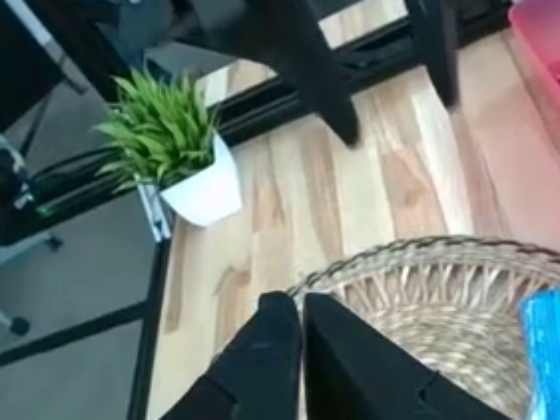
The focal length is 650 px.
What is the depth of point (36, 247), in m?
2.50
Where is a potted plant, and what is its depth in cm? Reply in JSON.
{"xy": [162, 124], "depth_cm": 58.7}
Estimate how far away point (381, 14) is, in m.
0.76
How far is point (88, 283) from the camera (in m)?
2.18
